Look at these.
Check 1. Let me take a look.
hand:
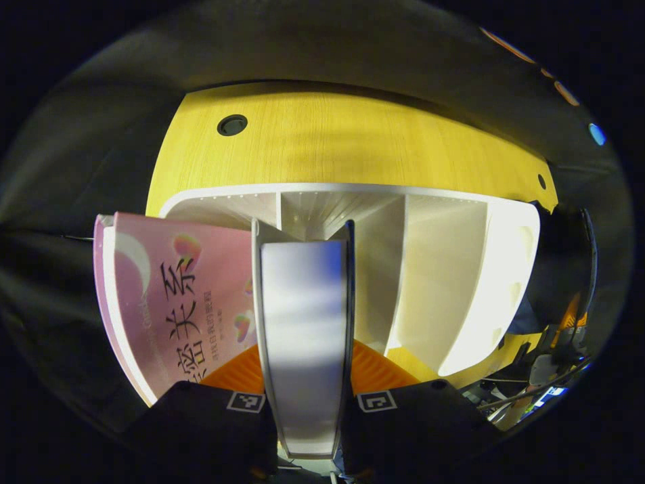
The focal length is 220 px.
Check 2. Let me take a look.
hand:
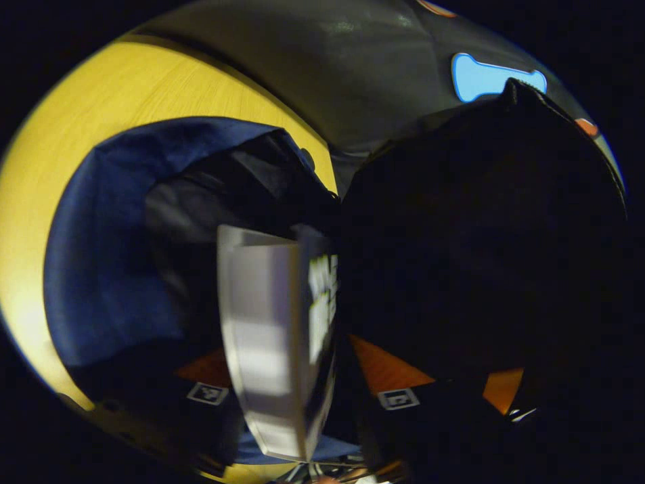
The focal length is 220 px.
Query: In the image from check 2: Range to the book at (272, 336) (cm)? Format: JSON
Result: {"estimate_cm": 5.9}
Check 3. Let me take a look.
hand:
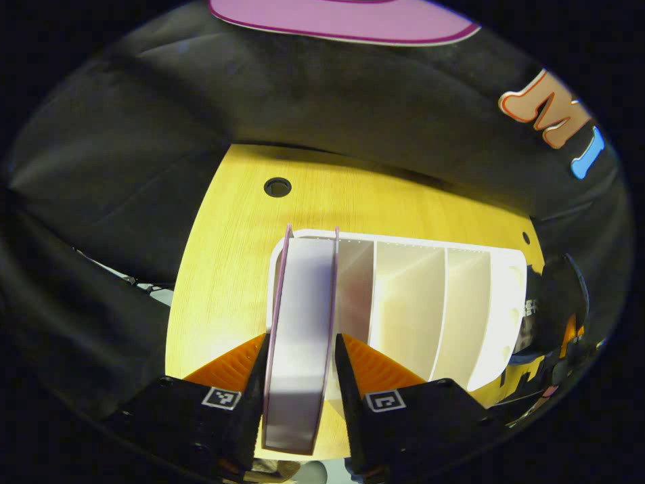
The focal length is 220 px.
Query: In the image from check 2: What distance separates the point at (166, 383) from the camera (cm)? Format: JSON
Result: {"estimate_cm": 5.1}
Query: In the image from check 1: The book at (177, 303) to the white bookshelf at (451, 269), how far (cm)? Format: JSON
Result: {"estimate_cm": 24.3}
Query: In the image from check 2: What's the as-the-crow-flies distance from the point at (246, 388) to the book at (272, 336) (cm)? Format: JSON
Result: {"estimate_cm": 2.9}
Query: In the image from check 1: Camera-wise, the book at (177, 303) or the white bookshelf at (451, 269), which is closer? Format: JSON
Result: {"estimate": "book"}
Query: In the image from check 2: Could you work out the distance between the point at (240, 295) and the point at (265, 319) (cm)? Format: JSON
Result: {"estimate_cm": 1.1}
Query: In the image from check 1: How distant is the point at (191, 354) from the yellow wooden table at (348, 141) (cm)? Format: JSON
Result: {"estimate_cm": 37.1}
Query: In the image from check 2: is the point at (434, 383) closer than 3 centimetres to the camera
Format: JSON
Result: {"estimate": false}
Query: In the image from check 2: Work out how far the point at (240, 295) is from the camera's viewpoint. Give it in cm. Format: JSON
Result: {"estimate_cm": 5.9}
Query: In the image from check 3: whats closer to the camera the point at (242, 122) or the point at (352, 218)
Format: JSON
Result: {"estimate": "point at (242, 122)"}
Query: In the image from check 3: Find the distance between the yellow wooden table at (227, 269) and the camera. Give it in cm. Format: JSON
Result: {"estimate_cm": 31.6}
